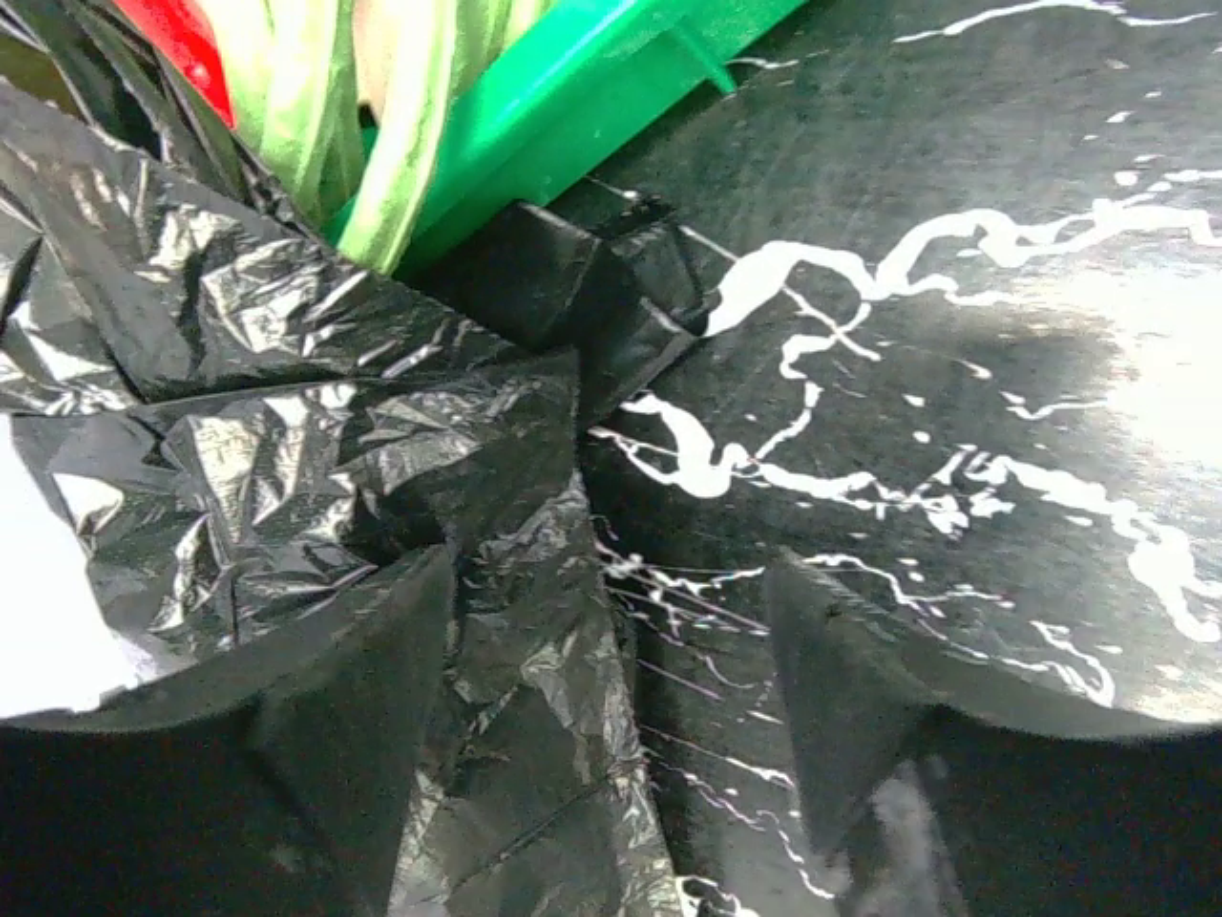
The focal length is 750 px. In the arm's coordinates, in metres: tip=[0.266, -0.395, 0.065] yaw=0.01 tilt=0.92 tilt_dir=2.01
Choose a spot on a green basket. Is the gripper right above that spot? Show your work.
Green basket: at (600, 67)
Going straight down, the gripper lands at: (699, 531)
Gap right in the image ≈ 0.003 m
Gap up in the image ≈ 0.093 m
Image right, in the arm's axes = (cos(yaw), sin(yaw)) = (cos(0.01), sin(0.01)) = (1.000, 0.010)
Image up, in the arm's axes = (-sin(yaw), cos(yaw)) = (-0.010, 1.000)
Move = gap right * image right + gap up * image up = 0.003 * (1.000, 0.010) + 0.093 * (-0.010, 1.000) = (0.002, 0.093) m
Target = tip + move = (0.266, -0.395) + (0.002, 0.093) = (0.268, -0.302) m
Distance to move = sqrt(0.002^2 + 0.093^2) = 0.093 m
Lined up (within 0.02 m)? 0.093 >= 0.02, so no
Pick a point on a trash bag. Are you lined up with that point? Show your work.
Trash bag: at (256, 425)
Going straight down, the gripper lands at: (699, 531)
Gap right in the image ≈ -0.037 m
Gap up in the image ≈ 0.027 m
Image right, in the arm's axes = (cos(yaw), sin(yaw)) = (cos(0.01), sin(0.01)) = (1.000, 0.010)
Image up, in the arm's axes = (-sin(yaw), cos(yaw)) = (-0.010, 1.000)
Move = gap right * image right + gap up * image up = -0.037 * (1.000, 0.010) + 0.027 * (-0.010, 1.000) = (-0.037, 0.027) m
Target = tip + move = (0.266, -0.395) + (-0.037, 0.027) = (0.229, -0.368) m
Distance to move = sqrt((-0.037)^2 + 0.027^2) = 0.046 m
Lined up (within 0.02 m)? 0.046 >= 0.02, so no
